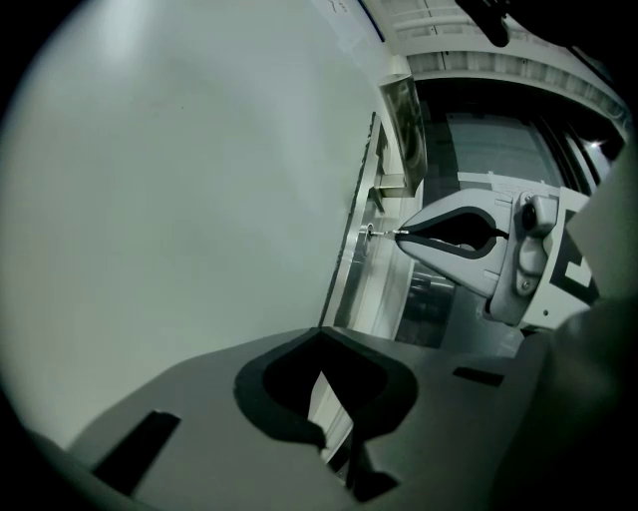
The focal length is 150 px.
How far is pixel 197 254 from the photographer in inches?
2.25

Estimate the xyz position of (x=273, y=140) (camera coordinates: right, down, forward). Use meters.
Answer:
(-0.027, -0.068, 0.075)

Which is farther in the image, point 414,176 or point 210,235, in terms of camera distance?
point 414,176

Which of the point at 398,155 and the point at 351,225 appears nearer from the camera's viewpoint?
the point at 351,225

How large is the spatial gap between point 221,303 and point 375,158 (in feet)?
0.677

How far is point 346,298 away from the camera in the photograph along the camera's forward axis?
15.0 centimetres

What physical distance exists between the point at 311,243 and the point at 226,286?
0.067 m

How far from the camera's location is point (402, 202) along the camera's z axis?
0.219 meters

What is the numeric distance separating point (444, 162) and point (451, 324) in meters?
0.672

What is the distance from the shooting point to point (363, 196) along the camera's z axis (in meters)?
0.155

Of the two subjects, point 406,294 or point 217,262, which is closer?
point 217,262

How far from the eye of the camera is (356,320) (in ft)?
0.617

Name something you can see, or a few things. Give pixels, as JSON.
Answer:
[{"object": "slim metal key", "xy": [384, 234]}]

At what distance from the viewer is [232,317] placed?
0.074 m

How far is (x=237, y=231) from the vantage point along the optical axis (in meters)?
0.071

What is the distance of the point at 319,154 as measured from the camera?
10.6 centimetres

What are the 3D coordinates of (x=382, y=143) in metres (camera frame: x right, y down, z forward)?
(0.094, -0.167, 0.186)

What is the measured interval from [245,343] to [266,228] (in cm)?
7.3
